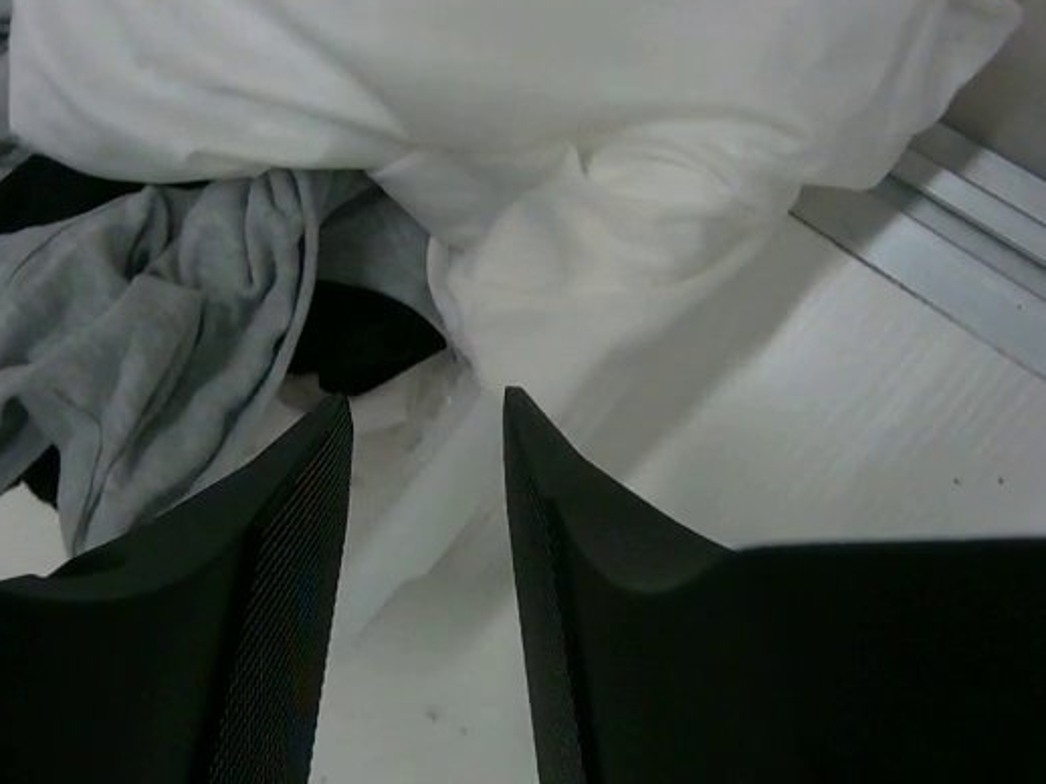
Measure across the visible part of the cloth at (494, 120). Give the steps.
True size ≈ 25.4 cm
Edge pixels: (13, 120), (933, 120)
Size in pixels = 933 - 13 = 920 px
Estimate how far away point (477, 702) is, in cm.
29.7
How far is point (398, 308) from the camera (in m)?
0.268
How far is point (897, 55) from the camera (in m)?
0.174
